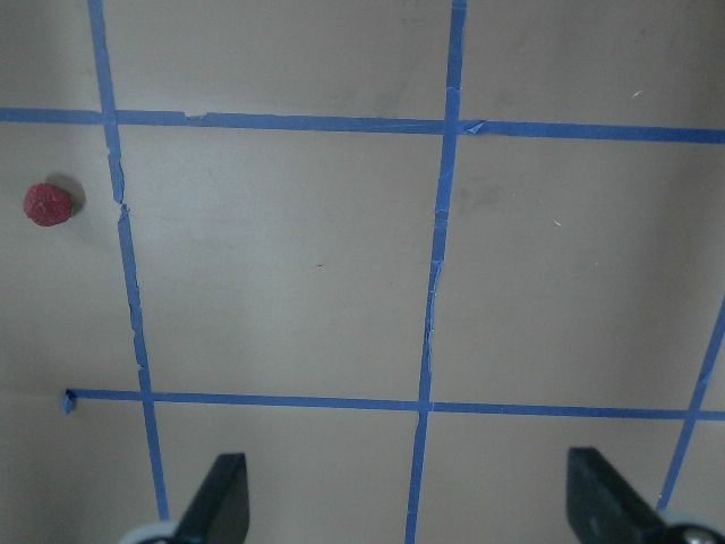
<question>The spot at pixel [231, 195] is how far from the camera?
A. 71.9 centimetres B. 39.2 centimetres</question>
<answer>B</answer>
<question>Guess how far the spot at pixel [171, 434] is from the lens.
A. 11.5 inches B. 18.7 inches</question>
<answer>B</answer>
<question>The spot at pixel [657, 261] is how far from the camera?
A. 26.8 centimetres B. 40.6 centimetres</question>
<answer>B</answer>
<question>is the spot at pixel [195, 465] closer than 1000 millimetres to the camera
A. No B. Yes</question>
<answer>B</answer>
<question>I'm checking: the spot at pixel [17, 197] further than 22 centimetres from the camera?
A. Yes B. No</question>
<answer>A</answer>
